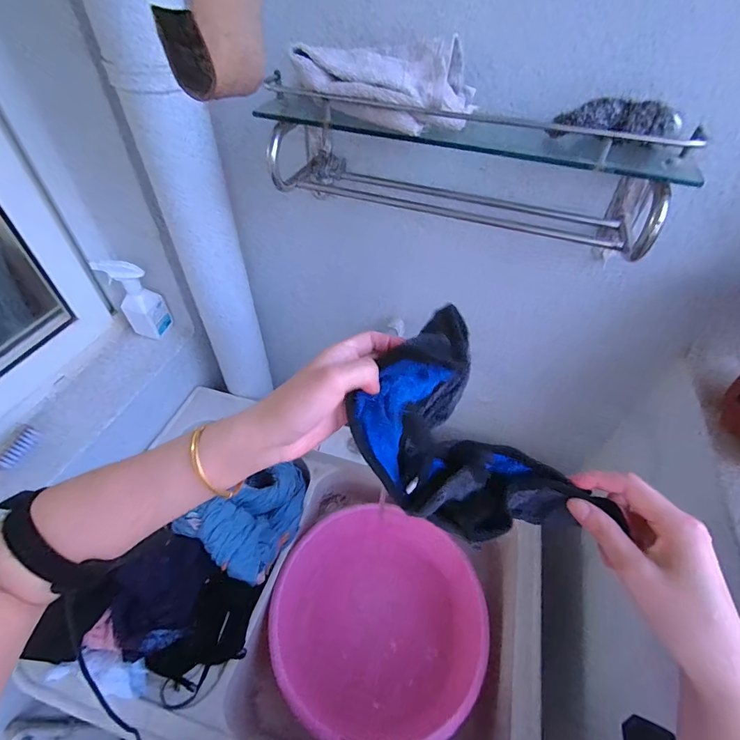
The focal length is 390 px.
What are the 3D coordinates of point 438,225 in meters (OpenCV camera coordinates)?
(0.109, -0.230, 0.625)

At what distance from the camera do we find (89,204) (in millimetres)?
738

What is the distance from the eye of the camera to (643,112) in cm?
39.2

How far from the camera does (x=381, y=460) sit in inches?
12.37

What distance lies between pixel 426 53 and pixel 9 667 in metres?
0.653

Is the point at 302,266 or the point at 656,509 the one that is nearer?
the point at 656,509

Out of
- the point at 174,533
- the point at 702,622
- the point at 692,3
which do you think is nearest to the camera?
the point at 702,622

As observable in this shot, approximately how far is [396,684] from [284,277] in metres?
0.854

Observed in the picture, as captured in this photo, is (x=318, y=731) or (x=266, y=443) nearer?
(x=266, y=443)

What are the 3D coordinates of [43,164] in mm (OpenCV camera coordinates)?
(-543, -343, 653)

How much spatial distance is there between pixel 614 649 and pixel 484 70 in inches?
34.50

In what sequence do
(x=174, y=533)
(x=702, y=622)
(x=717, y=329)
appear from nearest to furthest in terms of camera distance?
(x=702, y=622) → (x=717, y=329) → (x=174, y=533)

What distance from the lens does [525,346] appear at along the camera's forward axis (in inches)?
29.36

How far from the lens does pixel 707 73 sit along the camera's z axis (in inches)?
16.26

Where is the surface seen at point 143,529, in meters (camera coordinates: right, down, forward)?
(-0.167, 0.118, 0.289)

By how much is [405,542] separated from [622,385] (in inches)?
21.95

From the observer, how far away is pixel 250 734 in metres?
0.691

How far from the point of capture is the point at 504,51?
1.501 feet

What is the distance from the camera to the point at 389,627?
33.11 inches

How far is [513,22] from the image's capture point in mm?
439

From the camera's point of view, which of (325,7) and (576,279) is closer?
(325,7)

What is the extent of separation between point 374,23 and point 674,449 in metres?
0.722

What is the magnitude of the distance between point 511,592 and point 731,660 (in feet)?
1.867
